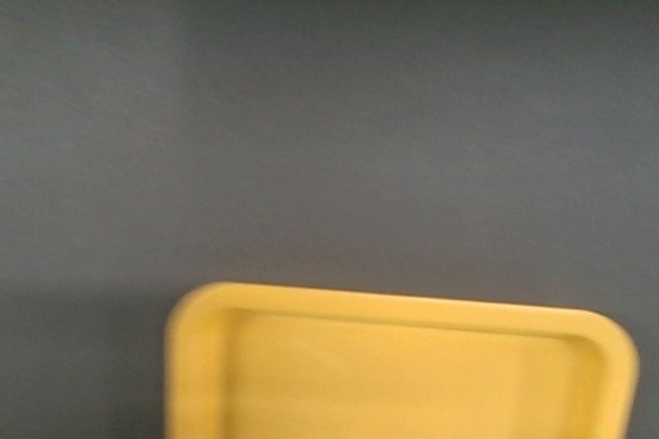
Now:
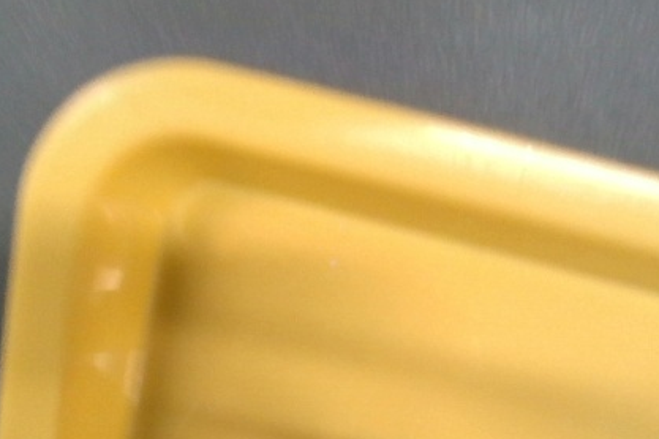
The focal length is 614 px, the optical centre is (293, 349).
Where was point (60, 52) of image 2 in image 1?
[171, 281]
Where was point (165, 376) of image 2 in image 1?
[232, 401]
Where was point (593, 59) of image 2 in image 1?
[377, 252]
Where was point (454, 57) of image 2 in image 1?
[323, 260]
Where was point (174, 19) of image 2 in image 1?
[213, 263]
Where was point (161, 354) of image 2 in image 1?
[229, 392]
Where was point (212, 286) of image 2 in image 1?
[245, 361]
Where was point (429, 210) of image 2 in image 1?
[324, 320]
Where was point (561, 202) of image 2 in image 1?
[368, 315]
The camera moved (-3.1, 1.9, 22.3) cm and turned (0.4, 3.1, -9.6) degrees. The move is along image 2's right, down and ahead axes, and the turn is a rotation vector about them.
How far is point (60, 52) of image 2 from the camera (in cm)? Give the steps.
Same point in image 1: (171, 281)
Lens distortion: small
With the camera's turn undone = (171, 281) rotated by (-0.4, -3.1, 9.6) degrees = (149, 262)
Parallax in y = 262 − 52 = 210 px
Pixels from centre = 262 − 349 = -87 px
Depth = (focal length × move down − pixels from centre × move ahead) ÷ parallax = (614 × 1.9 − (-87) × 22.3) ÷ 210 = (1166.6 − (-1940.1)) ÷ 210 = 3106.7 ÷ 210 = 14.8 cm
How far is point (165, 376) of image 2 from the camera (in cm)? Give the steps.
Same point in image 1: (232, 401)
Lens distortion: small
With the camera's turn undone = (232, 401) rotated by (-0.4, -3.1, 9.6) degrees = (190, 392)
Parallax in x = 190 − 165 = 25 px
Pixels from centre = 190 − 293 = -103 px
Depth = (focal length × move right − pixels from centre × move ahead) ÷ parallax = (614 × (-3.1) − (-103) × 22.3) ÷ 25 = (-1903.4 − (-2296.9)) ÷ 25 = 393.5 ÷ 25 = 15.7 cm
